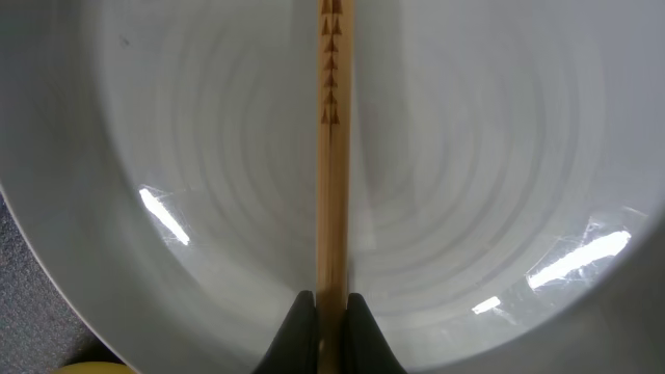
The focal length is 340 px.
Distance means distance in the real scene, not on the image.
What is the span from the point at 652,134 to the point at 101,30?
0.143 metres

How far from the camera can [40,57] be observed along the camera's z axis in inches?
3.53

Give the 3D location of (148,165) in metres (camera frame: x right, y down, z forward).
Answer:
(-0.056, -0.006, 0.104)

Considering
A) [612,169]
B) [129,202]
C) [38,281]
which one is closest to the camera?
[612,169]

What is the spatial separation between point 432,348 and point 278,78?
0.306 feet

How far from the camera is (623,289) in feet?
0.282

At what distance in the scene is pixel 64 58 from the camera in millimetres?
92

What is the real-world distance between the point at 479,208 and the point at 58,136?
12.1 cm

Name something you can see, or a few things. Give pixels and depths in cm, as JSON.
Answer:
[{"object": "plate", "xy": [499, 167], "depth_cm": 8.7}]

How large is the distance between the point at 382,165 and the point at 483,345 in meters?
0.064

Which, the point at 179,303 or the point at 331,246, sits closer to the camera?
the point at 331,246

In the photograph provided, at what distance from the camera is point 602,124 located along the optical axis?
8.0 centimetres

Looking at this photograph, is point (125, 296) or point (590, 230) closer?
point (590, 230)

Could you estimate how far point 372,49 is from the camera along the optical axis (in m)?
0.084

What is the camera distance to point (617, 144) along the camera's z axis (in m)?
0.080

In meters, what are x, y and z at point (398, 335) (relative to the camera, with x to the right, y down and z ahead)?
(0.022, 0.047, 0.106)

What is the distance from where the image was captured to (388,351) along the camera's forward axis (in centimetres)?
6.2

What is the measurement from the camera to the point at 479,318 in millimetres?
100
